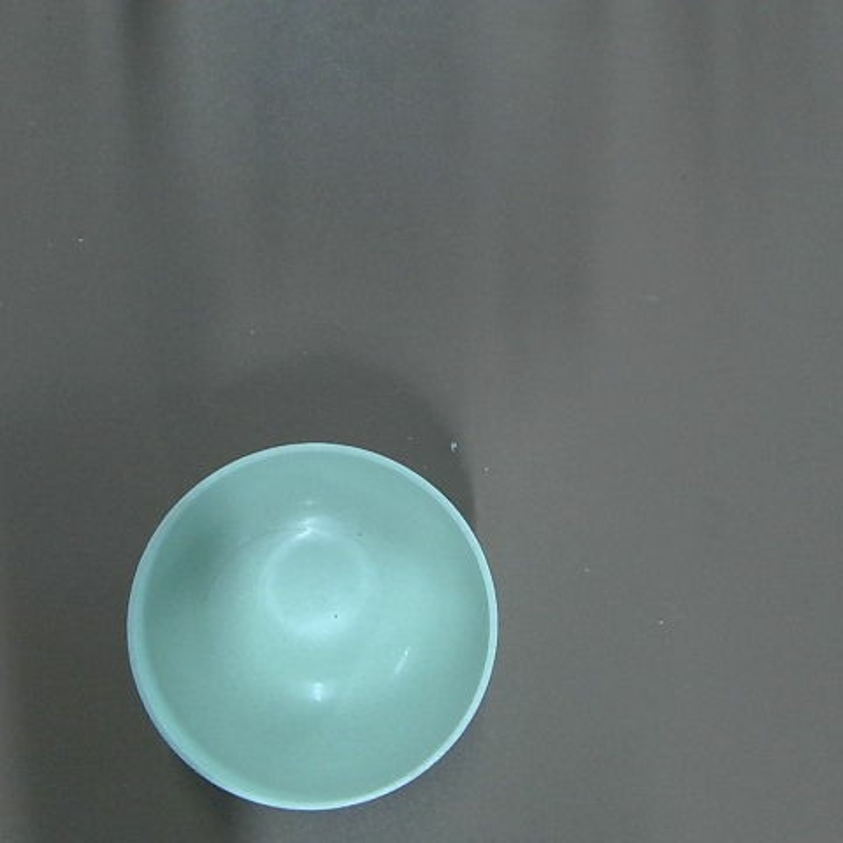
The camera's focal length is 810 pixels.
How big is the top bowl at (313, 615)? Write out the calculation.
Physical span ~ 13.4 cm
Edges: (129, 626), (496, 626)
Span in pixels = 496 - 129 = 367 px
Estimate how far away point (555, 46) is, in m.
0.357
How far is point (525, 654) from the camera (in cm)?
35.8
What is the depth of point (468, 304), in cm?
35.5
